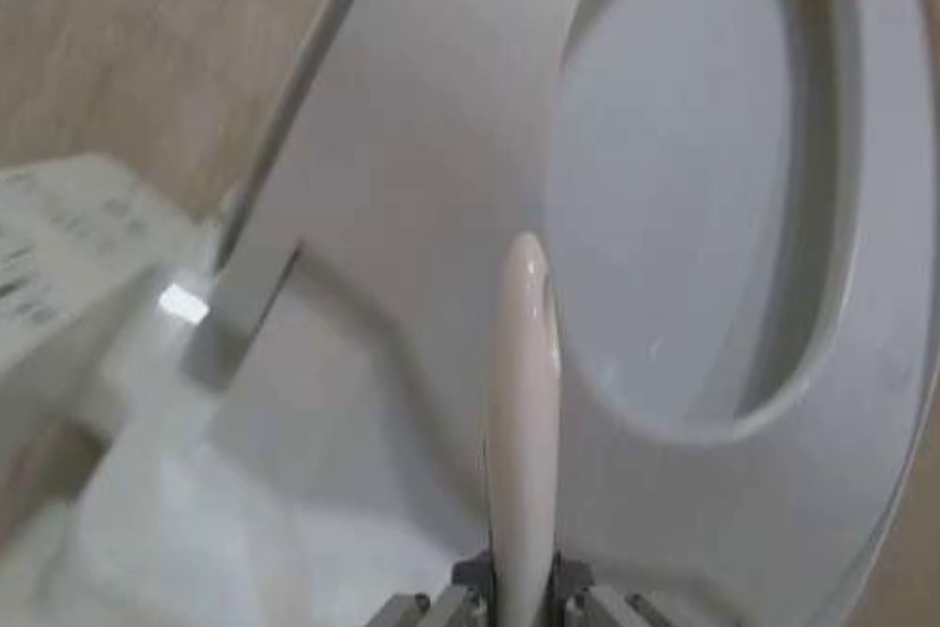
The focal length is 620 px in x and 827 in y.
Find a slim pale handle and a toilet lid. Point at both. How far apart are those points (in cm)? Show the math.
Slim pale handle: pixel (525, 368), depth: about 16.2 cm
Toilet lid: pixel (721, 141), depth: about 40.2 cm
Gap across the image: about 18.2 cm
Depth gap = 40.2 - 16.2 = 24.0 cm
Distance = sqrt(gap across the image^2 + depth gap^2) = sqrt(18.2^2 + 24.0^2) = 30.1 cm
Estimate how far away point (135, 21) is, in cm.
51.4
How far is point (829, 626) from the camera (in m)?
0.372
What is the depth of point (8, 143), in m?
0.494
